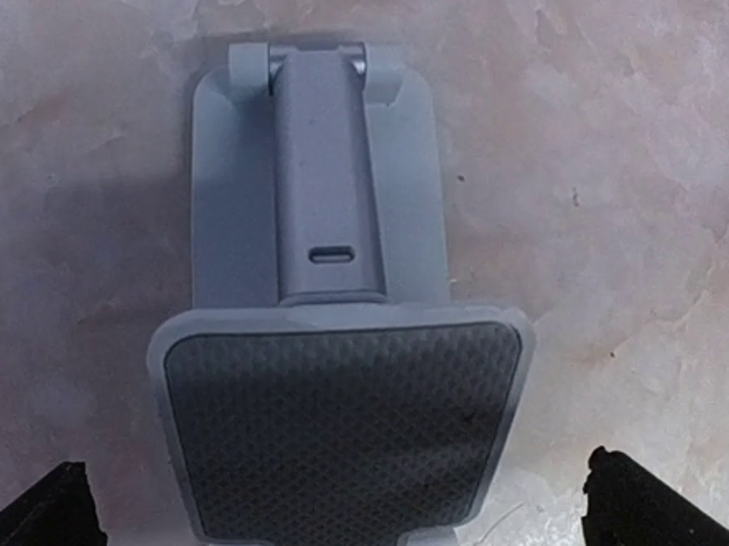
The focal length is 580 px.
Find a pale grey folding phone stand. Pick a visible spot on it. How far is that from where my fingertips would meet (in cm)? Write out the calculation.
Where the fingertips would meet: at (341, 497), depth ≈ 9.4 cm
Pale grey folding phone stand: at (316, 226), depth ≈ 11.7 cm
Ahead = object depth - fingertip depth = 11.7 - 9.4 = 2.3 cm
Right of the fingertips ≈ -0.5 cm
Down from the fingertips ≈ -4.7 cm
Distance = sqrt(ahead^2 + right^2 + down^2) = sqrt(2.3^2 + (-0.5)^2 + (-4.7)^2) = 5.3 cm
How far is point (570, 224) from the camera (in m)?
0.165
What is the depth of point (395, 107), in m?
0.165
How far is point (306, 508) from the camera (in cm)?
11.0
